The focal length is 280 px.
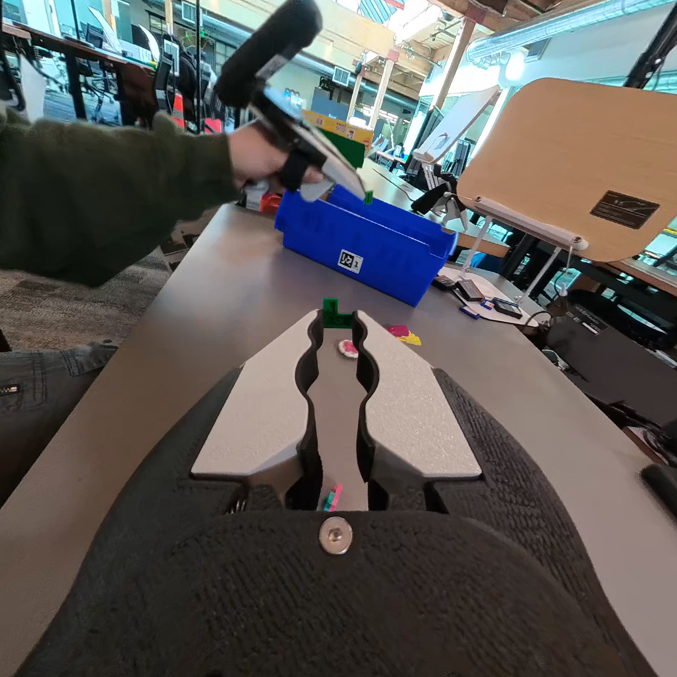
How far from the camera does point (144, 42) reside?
4.20m

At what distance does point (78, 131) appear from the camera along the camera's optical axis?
267 mm

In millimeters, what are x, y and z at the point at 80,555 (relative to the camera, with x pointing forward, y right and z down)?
(141, -128, 108)

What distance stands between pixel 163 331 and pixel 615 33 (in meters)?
6.23

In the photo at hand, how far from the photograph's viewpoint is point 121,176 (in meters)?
0.28

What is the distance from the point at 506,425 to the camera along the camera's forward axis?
1.018 feet

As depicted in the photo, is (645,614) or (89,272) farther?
(89,272)

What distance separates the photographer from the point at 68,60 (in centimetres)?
281.3

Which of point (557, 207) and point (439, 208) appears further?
point (439, 208)

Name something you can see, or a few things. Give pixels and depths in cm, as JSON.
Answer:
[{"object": "grey table", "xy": [234, 293], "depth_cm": 36.0}]

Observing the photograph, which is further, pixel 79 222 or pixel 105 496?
pixel 79 222

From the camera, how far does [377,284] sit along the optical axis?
0.49m

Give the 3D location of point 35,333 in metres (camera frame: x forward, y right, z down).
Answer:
(1.013, -1.080, -0.019)

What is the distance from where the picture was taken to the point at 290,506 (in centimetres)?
18.6

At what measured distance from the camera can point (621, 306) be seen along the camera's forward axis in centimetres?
208.9

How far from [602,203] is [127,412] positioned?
27.14 inches

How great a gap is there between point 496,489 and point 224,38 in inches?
280.92

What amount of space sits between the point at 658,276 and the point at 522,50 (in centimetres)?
595.7
